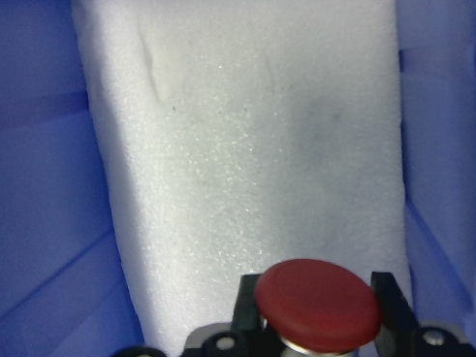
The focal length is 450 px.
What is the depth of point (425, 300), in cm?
21.5
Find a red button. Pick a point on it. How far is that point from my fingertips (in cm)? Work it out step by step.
Where the fingertips would meet: at (315, 302), depth ≈ 16.0 cm
Red button: at (320, 307), depth ≈ 13.1 cm
Ahead = object depth − fingertip depth = 13.1 − 16.0 = -2.9 cm
Right of the fingertips ≈ -0.1 cm
Down from the fingertips ≈ -0.9 cm
Distance = √(ahead² + right² + down²) = √((-2.9)² + (-0.1)² + (-0.9)²) = 3.0 cm
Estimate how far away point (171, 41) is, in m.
0.238
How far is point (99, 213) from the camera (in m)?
0.250
